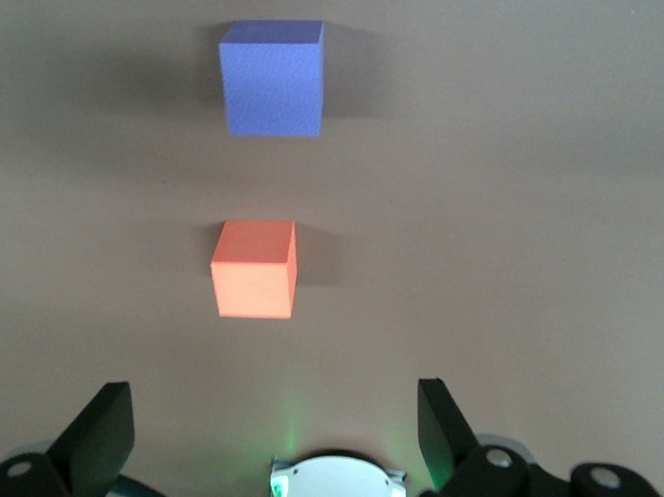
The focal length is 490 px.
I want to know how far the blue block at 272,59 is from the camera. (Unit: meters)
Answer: 0.29
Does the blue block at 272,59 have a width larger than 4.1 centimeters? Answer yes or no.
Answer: Yes.
